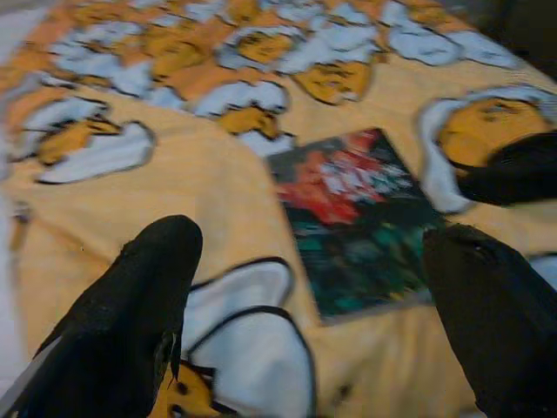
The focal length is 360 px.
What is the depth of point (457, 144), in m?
0.388
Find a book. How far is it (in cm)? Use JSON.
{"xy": [359, 211], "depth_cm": 33.8}
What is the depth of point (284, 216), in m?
0.340
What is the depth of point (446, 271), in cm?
8.8
